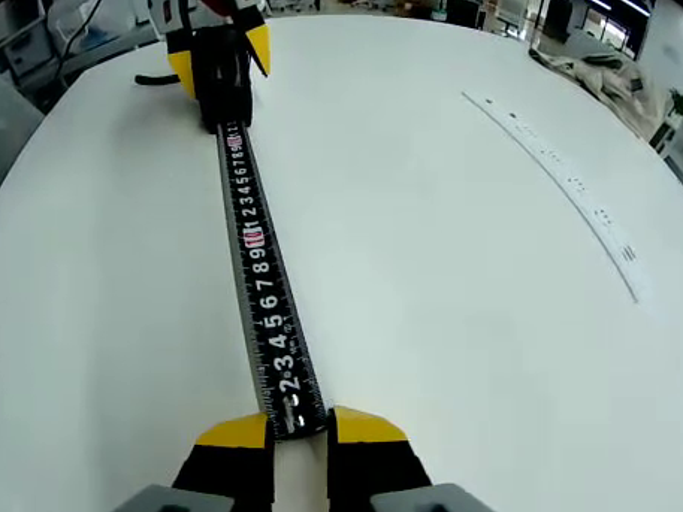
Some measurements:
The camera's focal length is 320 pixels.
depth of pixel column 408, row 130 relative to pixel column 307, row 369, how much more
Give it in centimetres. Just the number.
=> 13.9
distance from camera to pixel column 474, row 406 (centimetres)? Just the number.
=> 13.2
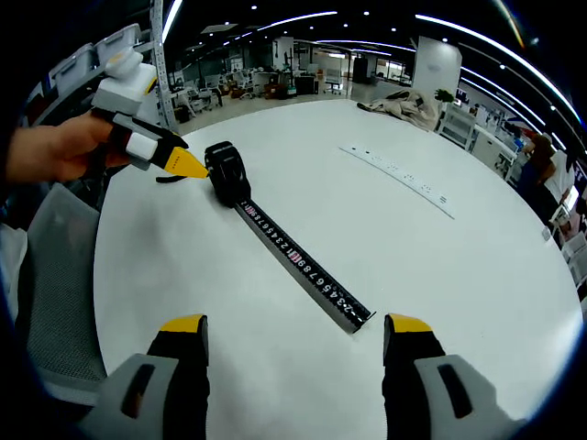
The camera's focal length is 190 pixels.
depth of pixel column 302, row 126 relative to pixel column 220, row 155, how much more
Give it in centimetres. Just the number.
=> 28.2
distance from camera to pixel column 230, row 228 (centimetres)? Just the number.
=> 25.6
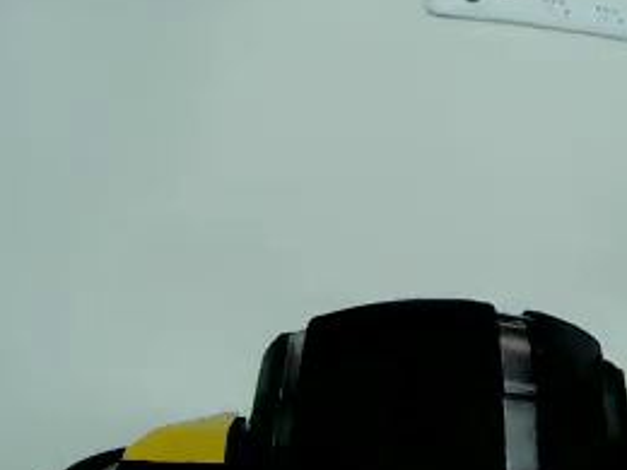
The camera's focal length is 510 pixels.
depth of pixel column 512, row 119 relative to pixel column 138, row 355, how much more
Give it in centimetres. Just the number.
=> 5.7
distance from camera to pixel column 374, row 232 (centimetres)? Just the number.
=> 20.1
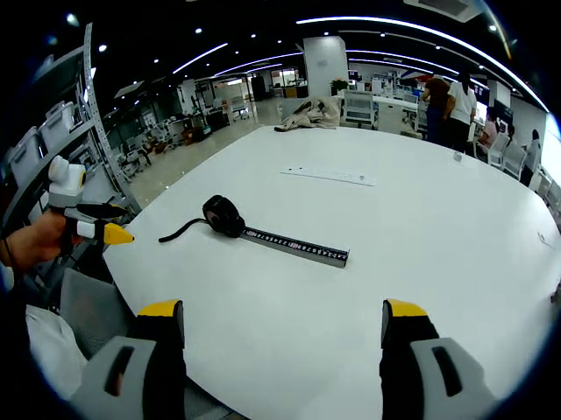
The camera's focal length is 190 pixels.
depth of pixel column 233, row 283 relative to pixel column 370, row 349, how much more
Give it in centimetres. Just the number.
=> 11.9
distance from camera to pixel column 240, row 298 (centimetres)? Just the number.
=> 28.7
